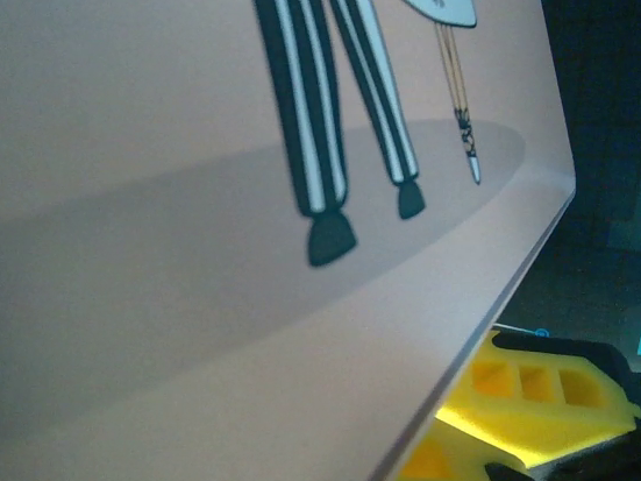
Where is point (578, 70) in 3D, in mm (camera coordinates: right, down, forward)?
(292, -192, 513)

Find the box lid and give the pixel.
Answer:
[173,198]

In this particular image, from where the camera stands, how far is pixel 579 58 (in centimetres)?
50.9

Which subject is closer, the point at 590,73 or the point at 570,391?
the point at 570,391

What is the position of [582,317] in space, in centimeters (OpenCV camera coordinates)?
(34.1, 10.0, 59.2)

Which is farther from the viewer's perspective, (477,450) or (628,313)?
(628,313)

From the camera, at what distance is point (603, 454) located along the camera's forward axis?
128 mm

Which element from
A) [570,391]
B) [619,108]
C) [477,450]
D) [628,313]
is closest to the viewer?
[477,450]

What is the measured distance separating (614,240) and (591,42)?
22.9 cm

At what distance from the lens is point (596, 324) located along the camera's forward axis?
58.5cm

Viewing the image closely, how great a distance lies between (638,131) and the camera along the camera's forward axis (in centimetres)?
50.1

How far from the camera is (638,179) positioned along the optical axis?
1.688 ft

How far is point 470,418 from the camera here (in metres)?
0.119

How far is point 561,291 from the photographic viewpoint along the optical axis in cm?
59.6

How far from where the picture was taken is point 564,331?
610 millimetres

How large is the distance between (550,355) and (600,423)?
0.020 metres

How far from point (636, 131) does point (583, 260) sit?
162 mm

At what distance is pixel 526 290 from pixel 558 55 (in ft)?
0.977
